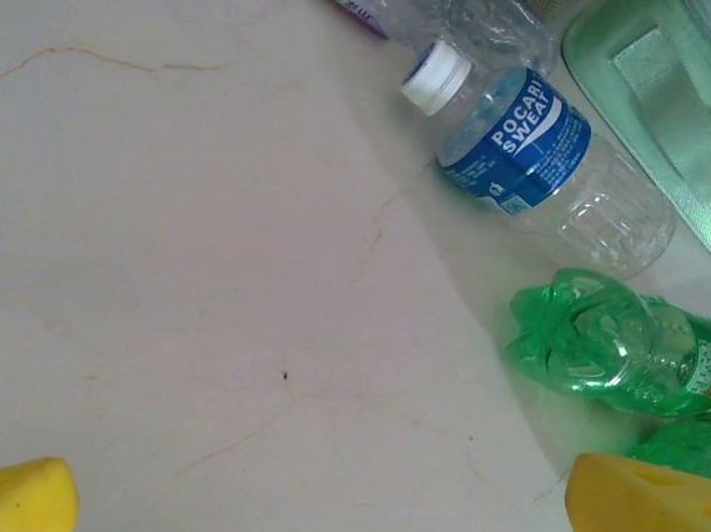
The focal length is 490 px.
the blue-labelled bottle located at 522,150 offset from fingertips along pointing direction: 17cm
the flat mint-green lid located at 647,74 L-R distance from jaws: right by 24cm
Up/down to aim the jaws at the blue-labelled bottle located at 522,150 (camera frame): up
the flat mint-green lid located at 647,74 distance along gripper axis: 32cm
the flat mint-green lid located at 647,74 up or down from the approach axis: up
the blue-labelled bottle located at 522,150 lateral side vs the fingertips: right
